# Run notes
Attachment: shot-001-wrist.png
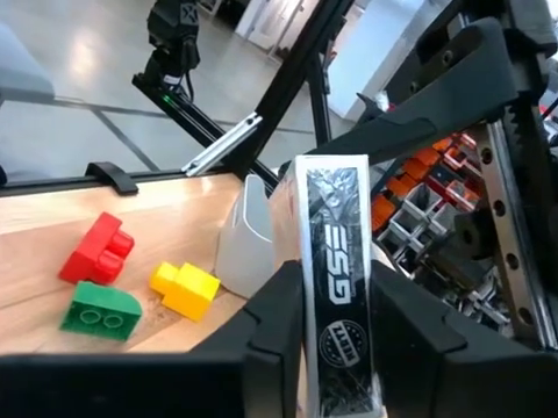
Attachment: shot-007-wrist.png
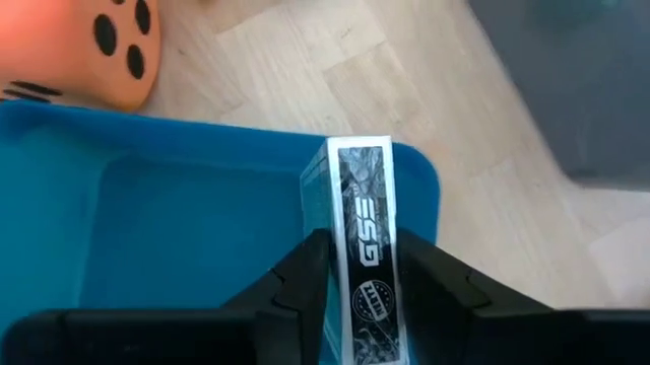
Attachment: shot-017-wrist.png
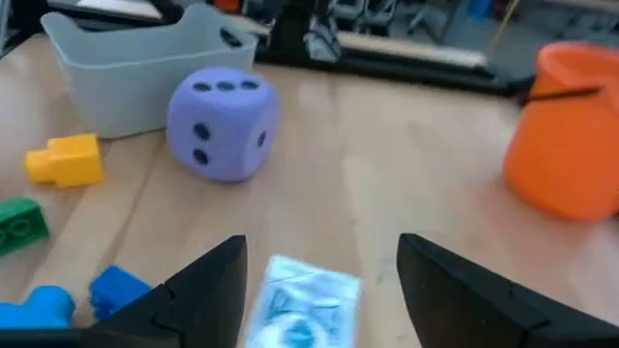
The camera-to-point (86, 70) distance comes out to 316 millimeters.
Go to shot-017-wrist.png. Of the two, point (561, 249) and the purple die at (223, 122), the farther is point (561, 249).
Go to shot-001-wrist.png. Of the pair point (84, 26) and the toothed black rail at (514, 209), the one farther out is point (84, 26).
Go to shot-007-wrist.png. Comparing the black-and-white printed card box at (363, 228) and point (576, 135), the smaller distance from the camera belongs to the black-and-white printed card box at (363, 228).
